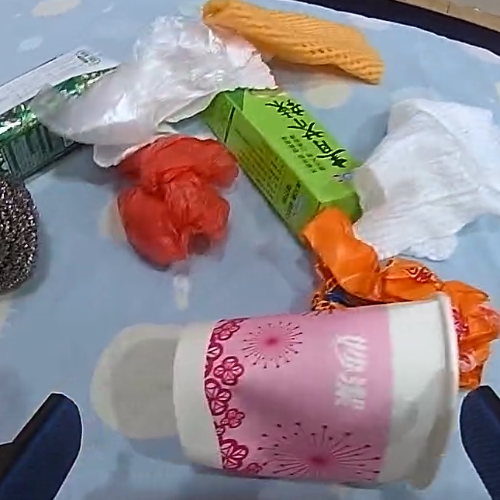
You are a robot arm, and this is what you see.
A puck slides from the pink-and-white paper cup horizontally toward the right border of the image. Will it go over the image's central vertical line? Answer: no
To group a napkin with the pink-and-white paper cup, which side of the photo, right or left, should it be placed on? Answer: right
